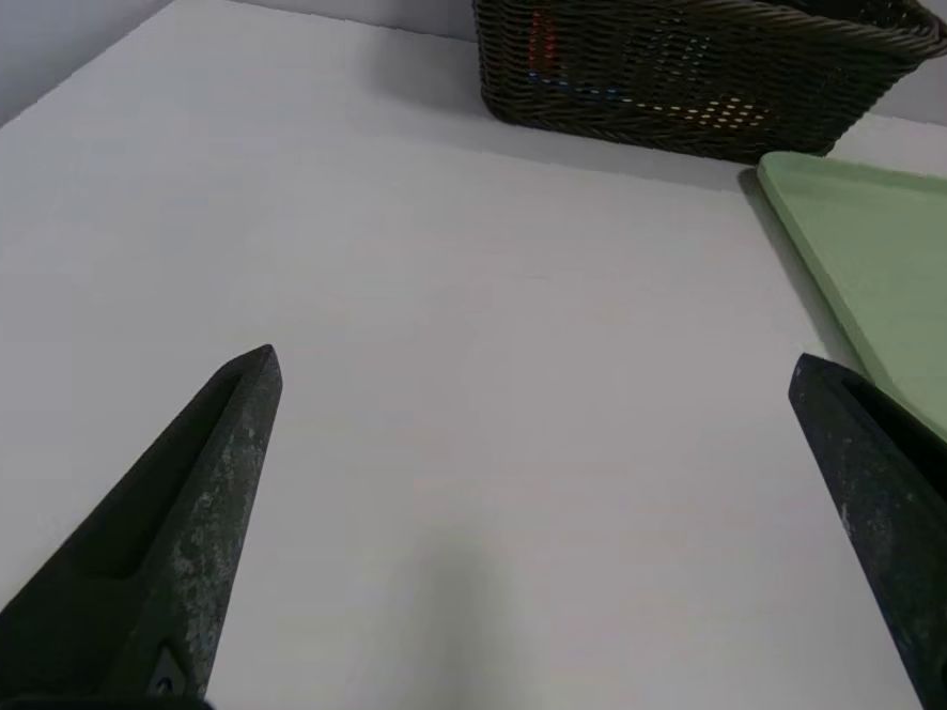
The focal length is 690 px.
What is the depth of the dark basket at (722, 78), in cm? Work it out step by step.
True size ≈ 24.8 cm
Opposite edges: (481, 81), (896, 81)
Apparent size = 896 − 481 = 415 px
Depth = focal length × true size / apparent size = 690 × 24.8 / 415 = 41.2 cm
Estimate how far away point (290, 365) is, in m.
0.25
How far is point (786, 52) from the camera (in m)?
0.39
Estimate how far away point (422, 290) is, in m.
0.30
